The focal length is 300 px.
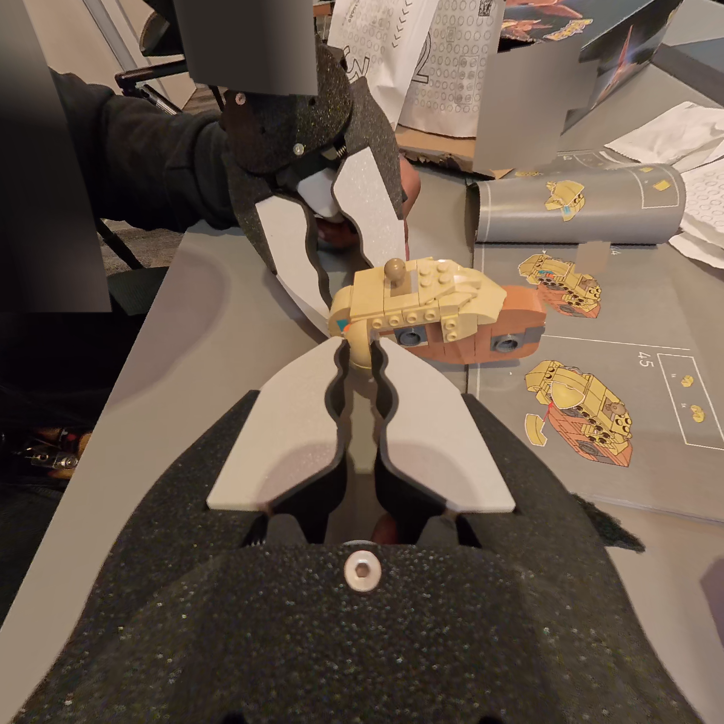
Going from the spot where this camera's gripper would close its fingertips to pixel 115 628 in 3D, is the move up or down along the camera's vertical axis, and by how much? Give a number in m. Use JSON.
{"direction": "down", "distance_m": 0.050}

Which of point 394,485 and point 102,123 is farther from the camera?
point 102,123

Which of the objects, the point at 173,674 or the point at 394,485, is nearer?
the point at 173,674

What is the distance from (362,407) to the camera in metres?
0.19

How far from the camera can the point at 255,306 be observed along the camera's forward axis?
0.24 m

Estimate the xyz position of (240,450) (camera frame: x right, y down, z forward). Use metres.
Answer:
(-0.030, 0.022, 0.075)

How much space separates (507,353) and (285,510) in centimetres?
14.6

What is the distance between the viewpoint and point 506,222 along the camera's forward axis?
8.70 inches

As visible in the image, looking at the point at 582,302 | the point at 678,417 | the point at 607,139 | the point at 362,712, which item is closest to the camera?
the point at 362,712

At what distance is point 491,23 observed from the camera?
0.26 metres

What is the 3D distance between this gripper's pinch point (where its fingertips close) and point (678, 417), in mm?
171

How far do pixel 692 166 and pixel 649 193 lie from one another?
0.334 feet

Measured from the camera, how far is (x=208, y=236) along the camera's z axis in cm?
30.3

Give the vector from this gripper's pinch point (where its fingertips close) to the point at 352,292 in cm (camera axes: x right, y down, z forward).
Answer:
(-0.5, -2.5, 0.7)

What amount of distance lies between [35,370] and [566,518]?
31.3 cm

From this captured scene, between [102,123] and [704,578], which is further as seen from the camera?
[102,123]

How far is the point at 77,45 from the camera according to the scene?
6.395 feet

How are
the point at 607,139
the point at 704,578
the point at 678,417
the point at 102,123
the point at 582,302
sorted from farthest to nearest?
the point at 607,139
the point at 102,123
the point at 582,302
the point at 678,417
the point at 704,578

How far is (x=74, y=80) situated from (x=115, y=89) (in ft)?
9.89

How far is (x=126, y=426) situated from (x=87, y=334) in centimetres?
12.0

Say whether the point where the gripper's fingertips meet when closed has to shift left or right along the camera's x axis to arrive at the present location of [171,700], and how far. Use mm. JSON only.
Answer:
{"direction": "left", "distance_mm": 23}

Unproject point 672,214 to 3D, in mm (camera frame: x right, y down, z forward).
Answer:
(203, -97, 199)

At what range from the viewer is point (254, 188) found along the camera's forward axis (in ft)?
0.56

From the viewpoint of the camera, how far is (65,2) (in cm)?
189.1

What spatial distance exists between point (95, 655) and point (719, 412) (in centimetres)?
25.3

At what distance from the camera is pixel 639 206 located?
0.663ft

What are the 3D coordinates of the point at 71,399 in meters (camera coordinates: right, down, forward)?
(-0.224, 0.029, 0.234)
